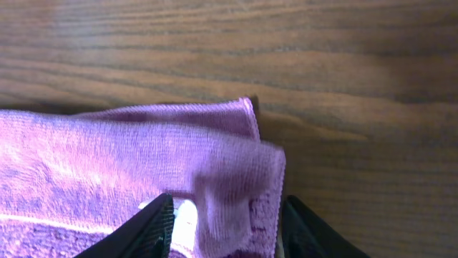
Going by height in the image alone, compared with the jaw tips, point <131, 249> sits lower.
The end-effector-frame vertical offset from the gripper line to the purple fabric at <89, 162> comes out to 0.1 inches up.
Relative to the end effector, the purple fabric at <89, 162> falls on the left.
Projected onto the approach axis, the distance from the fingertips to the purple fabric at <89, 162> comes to 1.3 inches.
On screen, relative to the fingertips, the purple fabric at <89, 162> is higher.
